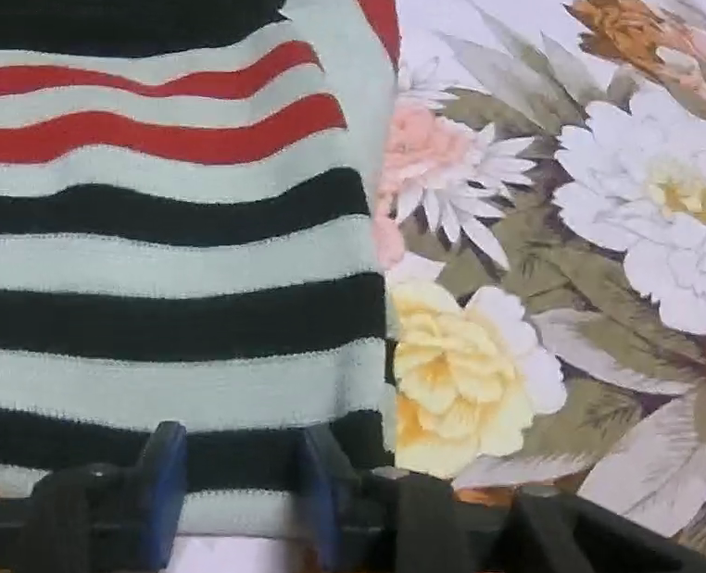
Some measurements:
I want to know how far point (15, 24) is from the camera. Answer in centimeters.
26.5

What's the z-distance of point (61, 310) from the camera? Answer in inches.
6.8

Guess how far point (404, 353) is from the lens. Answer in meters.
0.192

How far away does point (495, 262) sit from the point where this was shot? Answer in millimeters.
222

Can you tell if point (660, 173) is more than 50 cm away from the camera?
no

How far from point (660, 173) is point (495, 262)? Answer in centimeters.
10.9

